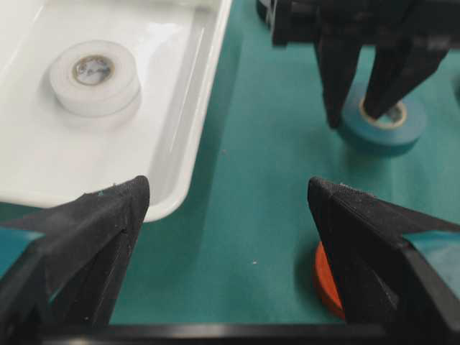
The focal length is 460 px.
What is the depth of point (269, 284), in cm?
33.3
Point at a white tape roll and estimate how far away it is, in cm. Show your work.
Position in the image: (93, 77)
Endpoints: (53, 89), (136, 68)
Apparent size = √((136 − 53)² + (89 − 68)²) = 86 px
Physical size ≈ 7.4 cm
Distance from the camera = focal length × physical size / apparent size = 460 × 7.4 / 86 = 39.6 cm
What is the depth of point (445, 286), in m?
0.09
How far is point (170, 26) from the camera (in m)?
0.47
